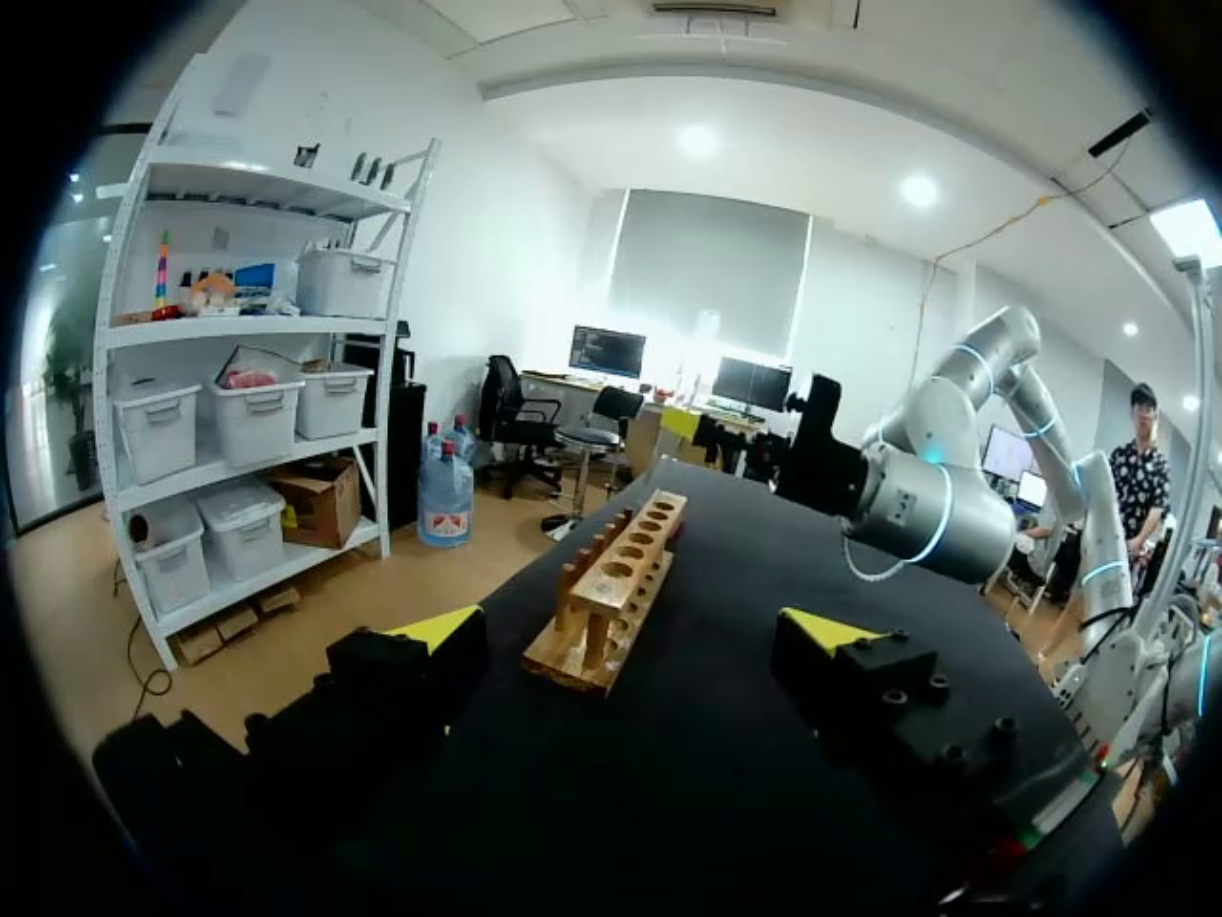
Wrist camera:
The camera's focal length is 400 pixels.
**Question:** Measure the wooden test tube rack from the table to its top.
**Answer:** 84 mm.

